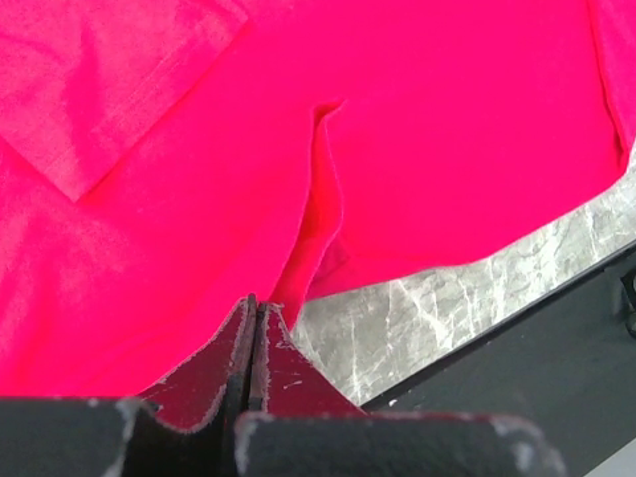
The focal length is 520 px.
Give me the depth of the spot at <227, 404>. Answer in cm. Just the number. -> 7.6
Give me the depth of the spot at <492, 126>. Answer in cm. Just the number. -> 37.0
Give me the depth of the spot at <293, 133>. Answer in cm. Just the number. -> 32.9
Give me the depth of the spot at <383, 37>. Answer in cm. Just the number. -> 35.2
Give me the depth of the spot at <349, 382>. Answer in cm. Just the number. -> 32.7
